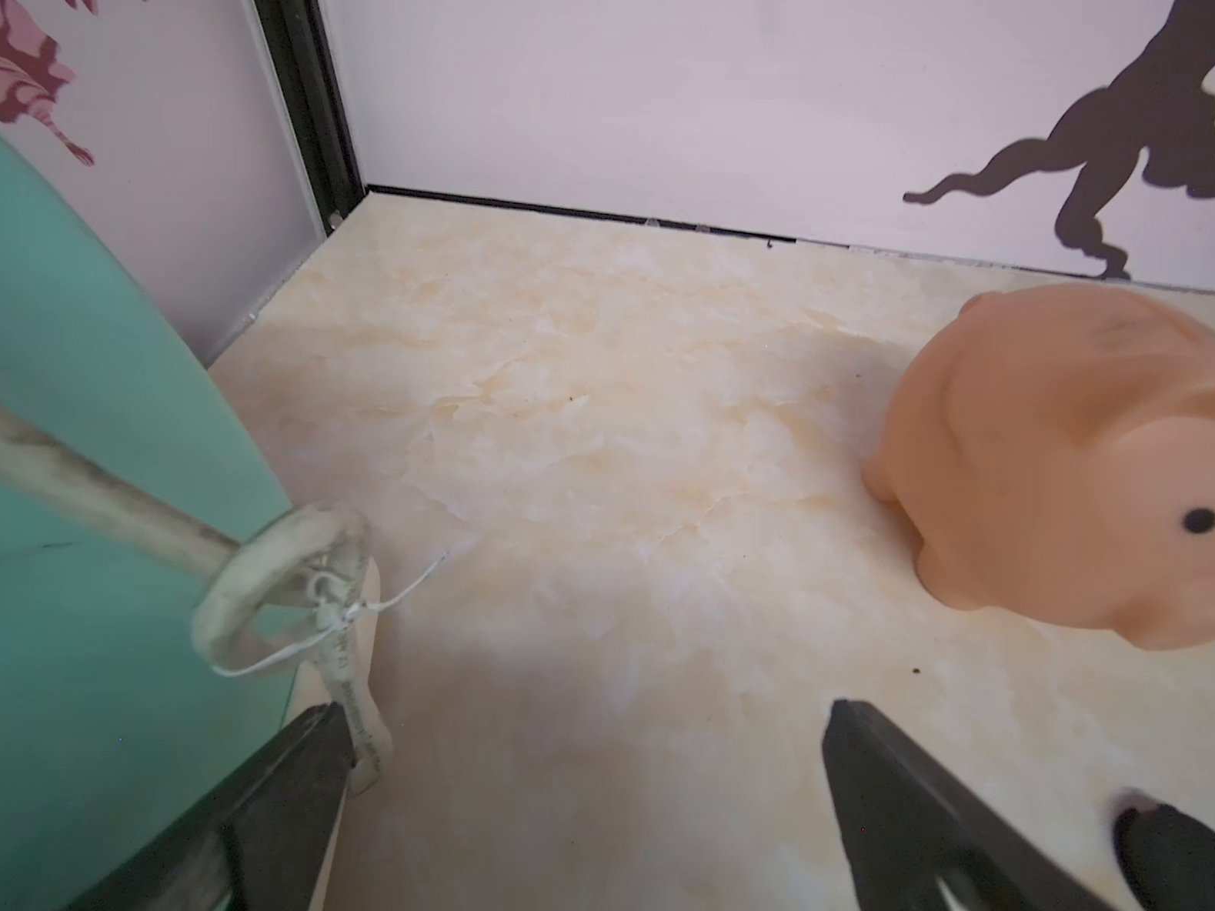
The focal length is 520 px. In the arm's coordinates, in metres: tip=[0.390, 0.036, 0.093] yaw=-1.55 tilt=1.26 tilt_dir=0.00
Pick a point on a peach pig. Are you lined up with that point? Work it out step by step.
Peach pig: at (1086, 471)
Where the gripper would land, going straight down: (566, 834)
Error right in the picture: about 0.141 m
Error up in the picture: about 0.066 m
Picture right, in the arm's axes = (cos(yaw), sin(yaw)) = (cos(-1.55), sin(-1.55)) = (0.021, -1.000)
Picture up, in the arm's axes = (-sin(yaw), cos(yaw)) = (1.000, 0.021)
Move = error right * picture right + error up * picture up = 0.141 * (0.021, -1.000) + 0.066 * (1.000, 0.021) = (0.069, -0.140) m
New position = tip + move = (0.390, 0.036) + (0.069, -0.140) = (0.459, -0.104) m
Distance to move = sqrt(0.069^2 + (-0.140)^2) = 0.156 m
Lined up (within 0.02 m)? 0.156 >= 0.02, so no
